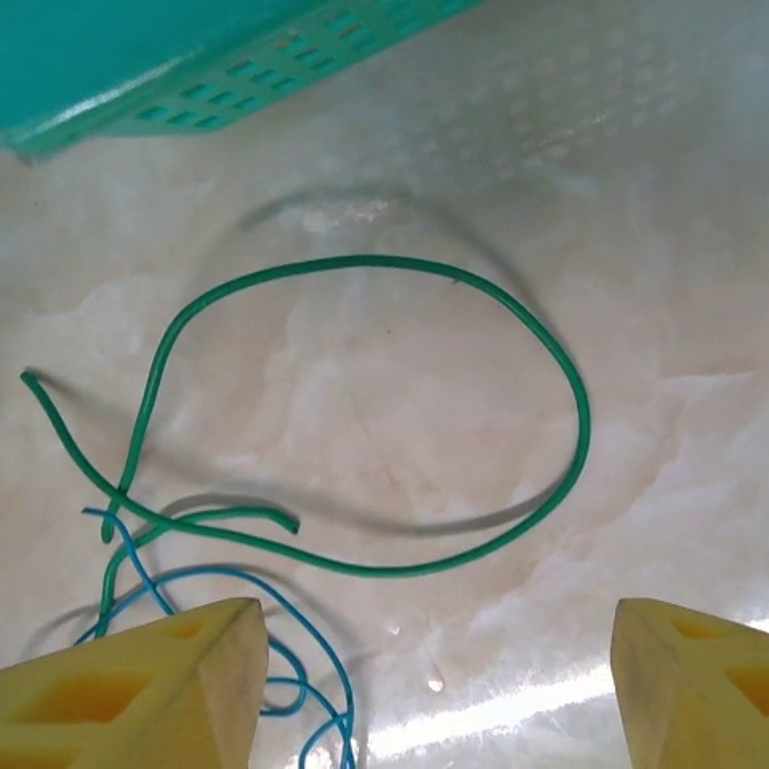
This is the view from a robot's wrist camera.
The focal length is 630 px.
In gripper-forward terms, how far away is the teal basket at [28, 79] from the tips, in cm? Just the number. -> 0.6
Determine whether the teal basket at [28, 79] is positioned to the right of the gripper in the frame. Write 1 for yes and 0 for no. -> 0
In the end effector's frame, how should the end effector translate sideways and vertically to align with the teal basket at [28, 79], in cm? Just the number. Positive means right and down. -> (-4.4, -7.3)
